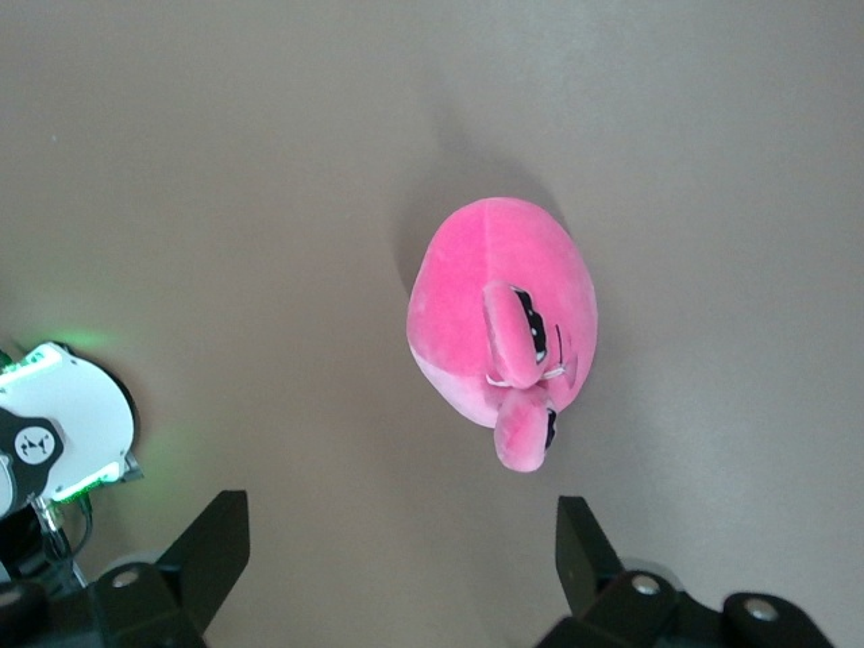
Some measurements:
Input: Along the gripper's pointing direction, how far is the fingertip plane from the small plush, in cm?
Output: 14.8 cm
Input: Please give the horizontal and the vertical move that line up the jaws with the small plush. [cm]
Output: 4.9 cm to the right / 6.3 cm up
